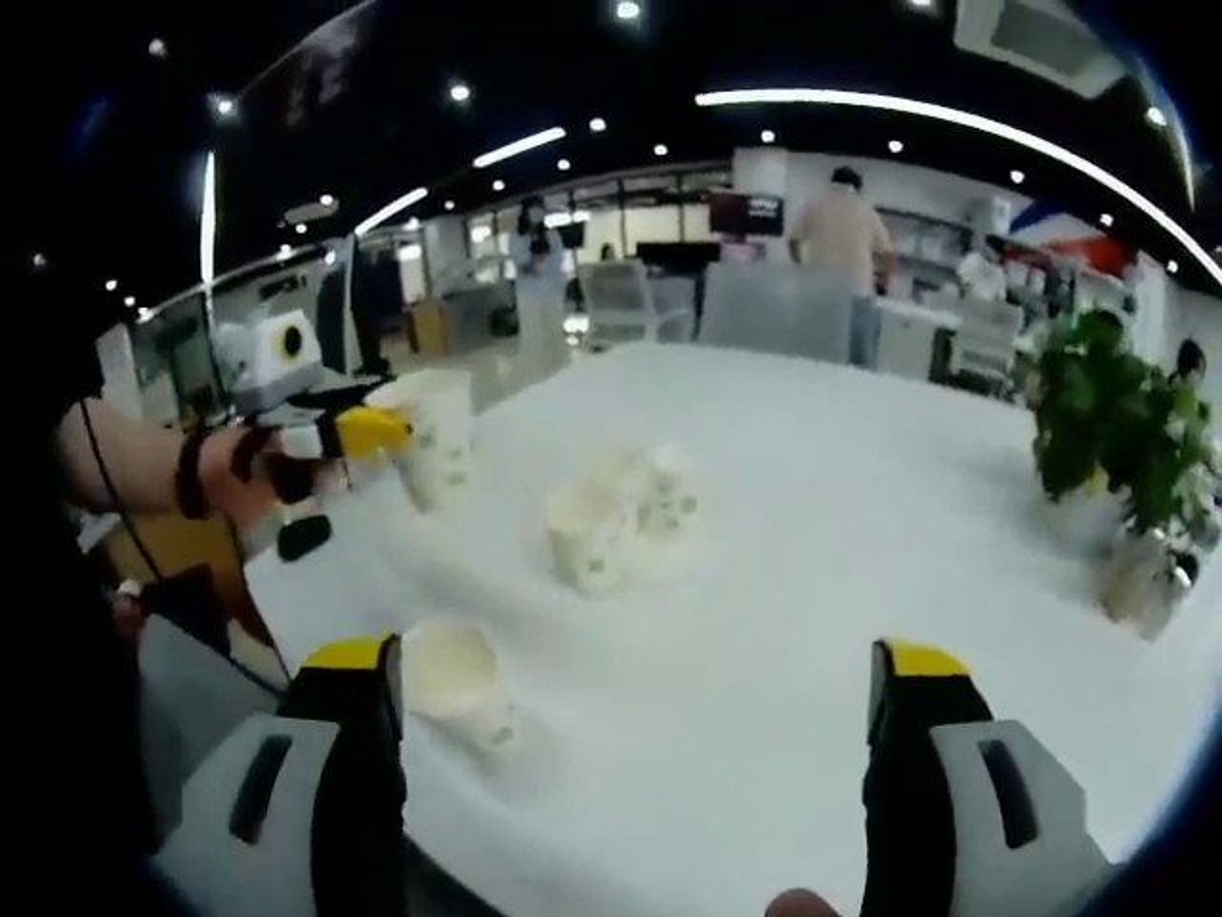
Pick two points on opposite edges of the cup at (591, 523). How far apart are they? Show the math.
True span ≈ 10.7 cm
Edges: (587, 479), (599, 593)
Span in the image = sqrt((599 - 587)^2 + (593 - 479)^2) = 115 px
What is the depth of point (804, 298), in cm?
98.0
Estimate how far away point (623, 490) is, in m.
0.389
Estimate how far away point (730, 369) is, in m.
0.953
